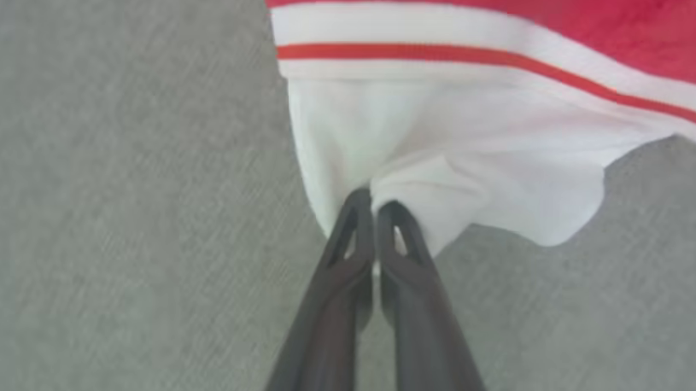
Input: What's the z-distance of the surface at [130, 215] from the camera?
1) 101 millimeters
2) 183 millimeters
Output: 2
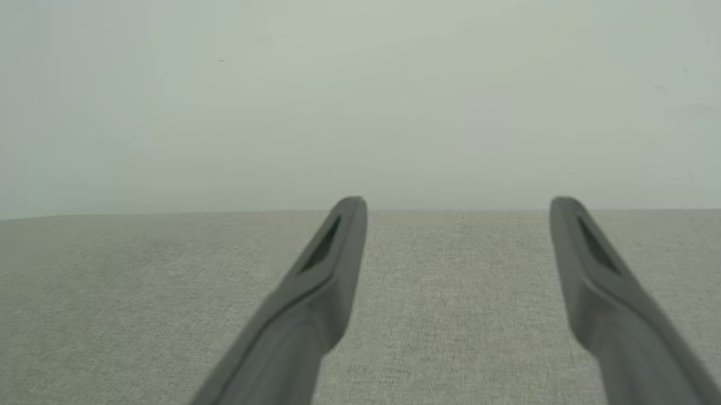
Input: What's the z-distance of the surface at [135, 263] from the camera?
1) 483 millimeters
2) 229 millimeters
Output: 1
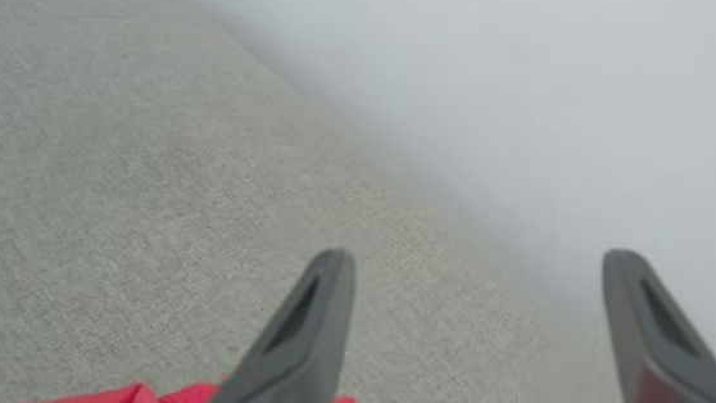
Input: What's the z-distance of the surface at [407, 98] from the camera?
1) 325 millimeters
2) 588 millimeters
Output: 2
